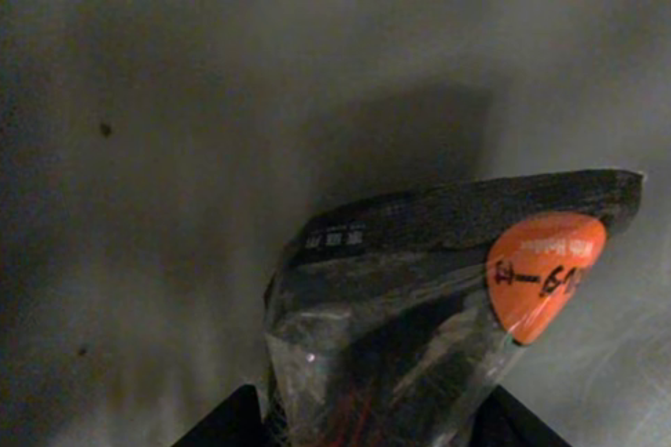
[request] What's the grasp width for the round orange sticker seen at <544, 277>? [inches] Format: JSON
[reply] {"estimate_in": 0.7}
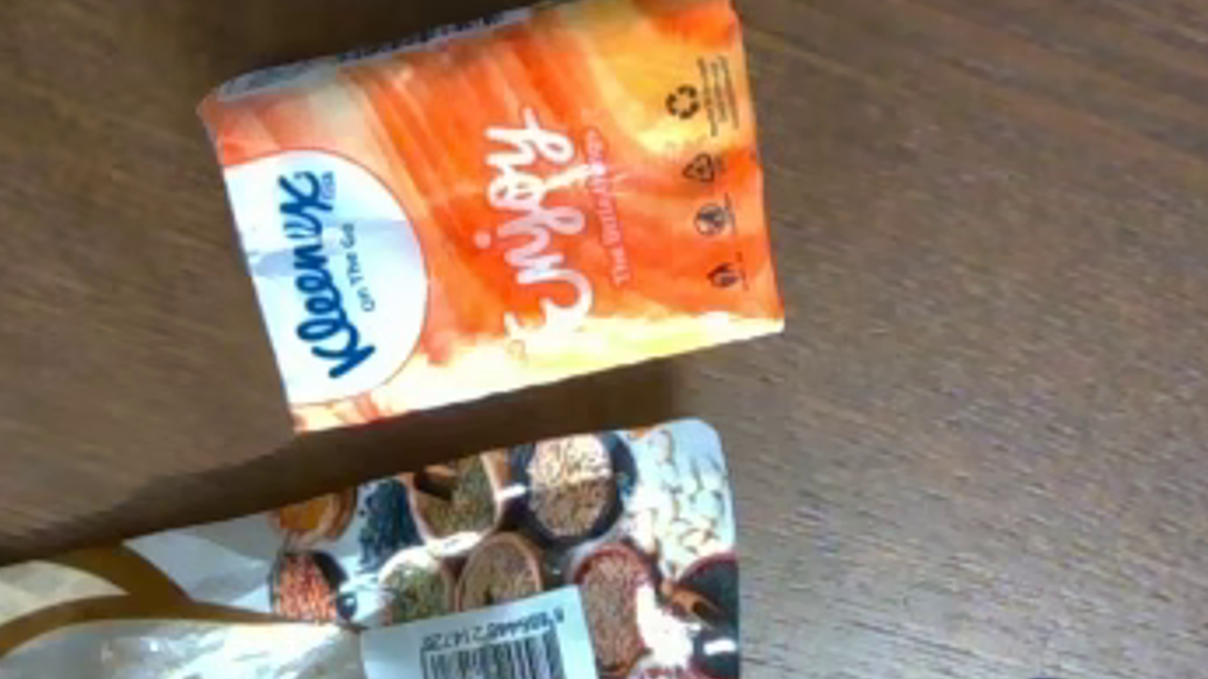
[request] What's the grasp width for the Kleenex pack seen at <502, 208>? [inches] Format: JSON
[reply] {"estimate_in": 2.0}
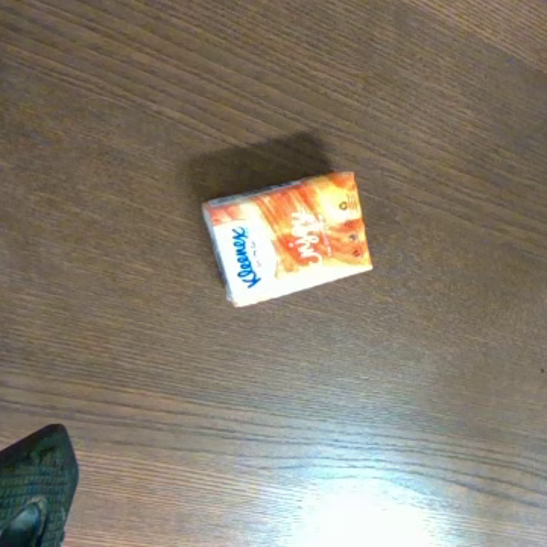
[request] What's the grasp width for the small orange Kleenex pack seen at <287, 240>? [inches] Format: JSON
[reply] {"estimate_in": 2.0}
